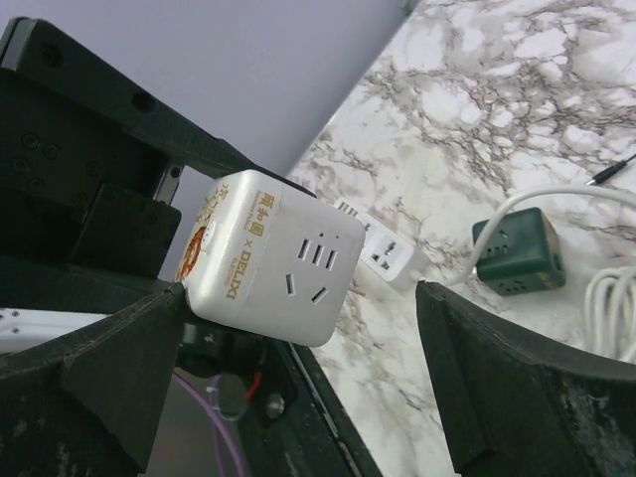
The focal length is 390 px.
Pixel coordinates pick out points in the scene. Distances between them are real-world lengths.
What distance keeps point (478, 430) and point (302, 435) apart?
1.347 feet

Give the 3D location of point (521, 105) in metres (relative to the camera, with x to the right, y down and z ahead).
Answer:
(0.222, -0.151, 0.429)

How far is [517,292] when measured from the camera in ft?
1.131

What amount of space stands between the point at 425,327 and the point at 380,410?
303 mm

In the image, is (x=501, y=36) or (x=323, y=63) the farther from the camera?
(x=323, y=63)

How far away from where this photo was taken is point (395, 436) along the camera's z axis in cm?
38.0

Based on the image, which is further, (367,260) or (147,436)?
(367,260)

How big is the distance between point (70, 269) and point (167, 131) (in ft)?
0.218

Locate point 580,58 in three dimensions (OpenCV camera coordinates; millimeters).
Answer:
(272, -191, 402)

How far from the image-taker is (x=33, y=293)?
144 mm

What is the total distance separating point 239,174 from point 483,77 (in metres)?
0.449

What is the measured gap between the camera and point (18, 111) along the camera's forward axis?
0.135 m

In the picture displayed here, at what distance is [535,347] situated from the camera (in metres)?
0.082

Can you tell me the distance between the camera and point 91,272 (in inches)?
6.07

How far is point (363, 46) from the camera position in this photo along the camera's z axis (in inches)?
27.31

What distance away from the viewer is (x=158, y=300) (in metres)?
0.124

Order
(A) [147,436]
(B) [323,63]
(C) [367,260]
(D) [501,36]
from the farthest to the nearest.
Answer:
(B) [323,63] > (D) [501,36] > (C) [367,260] > (A) [147,436]

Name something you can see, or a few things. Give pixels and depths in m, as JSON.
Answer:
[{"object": "white strip", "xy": [383, 256], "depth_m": 0.439}, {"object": "green cube", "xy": [519, 253], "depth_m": 0.310}]
